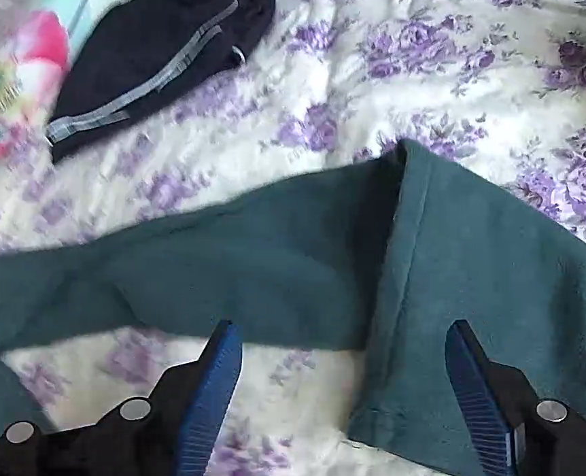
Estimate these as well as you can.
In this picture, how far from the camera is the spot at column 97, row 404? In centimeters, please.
Roughly 20.1 cm.

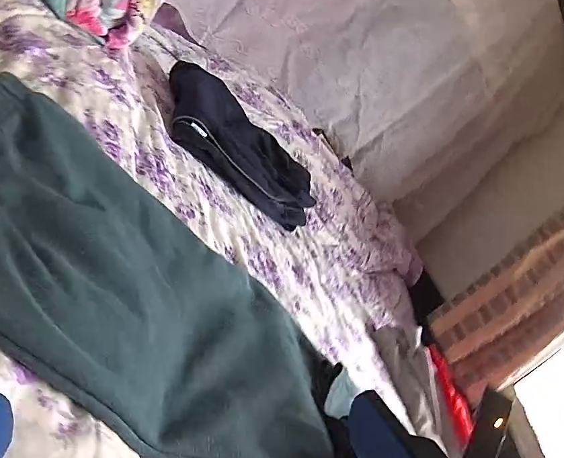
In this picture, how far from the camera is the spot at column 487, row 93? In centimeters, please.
Roughly 107.1 cm.

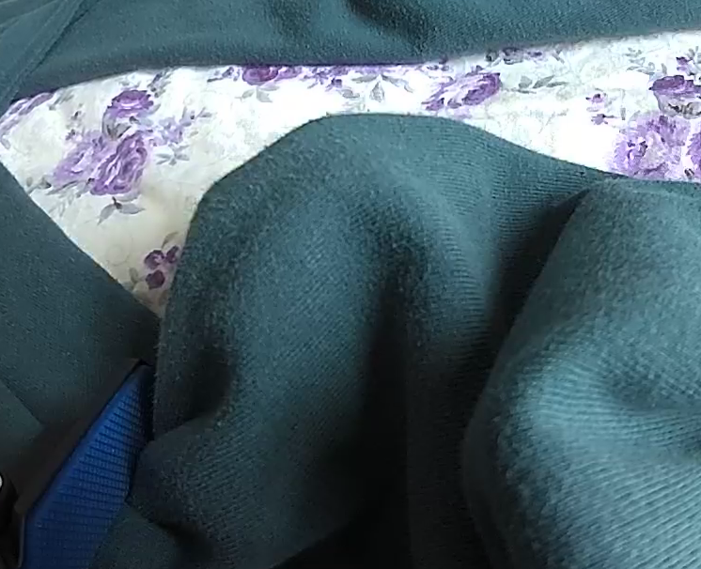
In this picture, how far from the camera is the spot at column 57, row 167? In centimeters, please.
Roughly 16.1 cm.

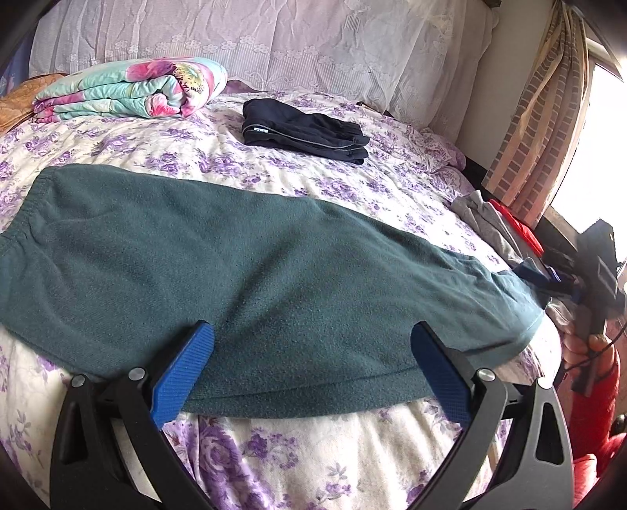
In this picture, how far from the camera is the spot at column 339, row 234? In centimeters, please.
Roughly 19.2 cm.

